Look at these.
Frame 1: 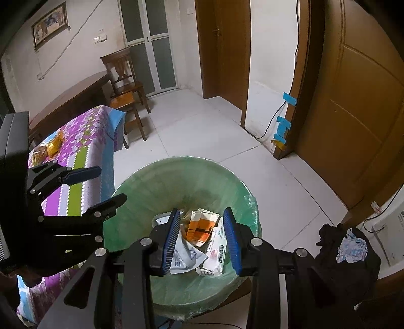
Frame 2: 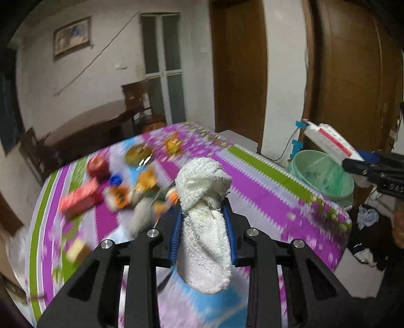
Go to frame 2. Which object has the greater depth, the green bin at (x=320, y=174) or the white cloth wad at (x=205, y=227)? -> The farther one is the green bin.
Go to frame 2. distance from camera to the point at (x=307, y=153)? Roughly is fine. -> Around 19 inches.
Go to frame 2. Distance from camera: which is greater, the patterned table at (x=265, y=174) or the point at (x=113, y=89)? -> The point at (x=113, y=89) is farther.
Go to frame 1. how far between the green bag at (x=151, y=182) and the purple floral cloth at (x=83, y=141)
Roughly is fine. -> 11 inches
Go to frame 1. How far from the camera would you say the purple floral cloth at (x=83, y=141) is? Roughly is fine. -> The camera is 14 inches from the purple floral cloth at (x=83, y=141).
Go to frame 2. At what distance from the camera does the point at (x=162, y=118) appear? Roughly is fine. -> Depth: 79 inches.
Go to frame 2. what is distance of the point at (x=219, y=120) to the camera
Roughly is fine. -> Close to 92 inches.
